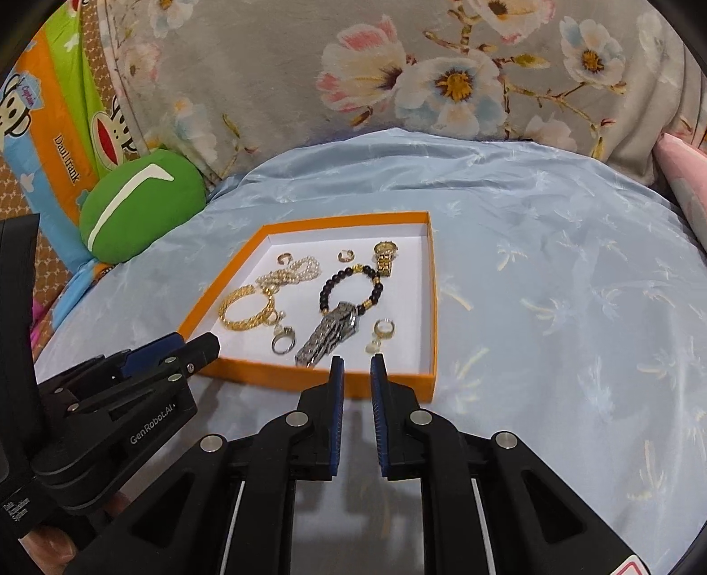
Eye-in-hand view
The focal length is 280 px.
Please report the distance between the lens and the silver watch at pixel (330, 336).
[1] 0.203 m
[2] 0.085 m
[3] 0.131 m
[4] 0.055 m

[1]

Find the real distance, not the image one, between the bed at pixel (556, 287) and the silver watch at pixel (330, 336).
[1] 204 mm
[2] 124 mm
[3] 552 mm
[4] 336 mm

[1]

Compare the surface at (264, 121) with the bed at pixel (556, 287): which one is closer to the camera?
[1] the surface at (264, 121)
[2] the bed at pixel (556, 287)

[2]

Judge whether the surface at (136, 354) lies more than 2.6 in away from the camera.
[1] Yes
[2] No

[1]

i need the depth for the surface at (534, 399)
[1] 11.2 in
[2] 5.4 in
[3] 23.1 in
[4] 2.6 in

[2]

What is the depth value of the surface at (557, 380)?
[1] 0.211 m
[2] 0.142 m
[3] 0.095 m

[2]

